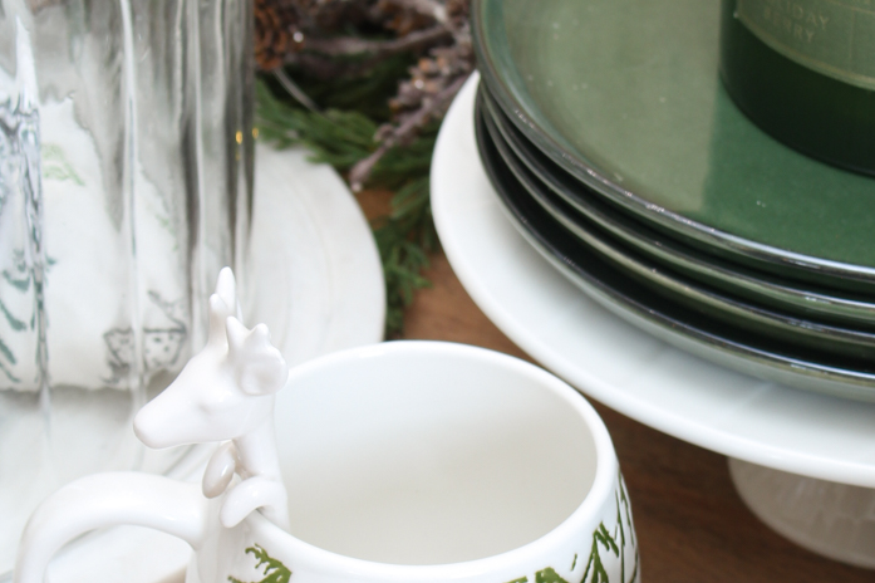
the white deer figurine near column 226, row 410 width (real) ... 2.8 cm.
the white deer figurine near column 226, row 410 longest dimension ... 5.2 cm.
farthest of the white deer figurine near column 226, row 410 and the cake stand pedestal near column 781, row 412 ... The cake stand pedestal.
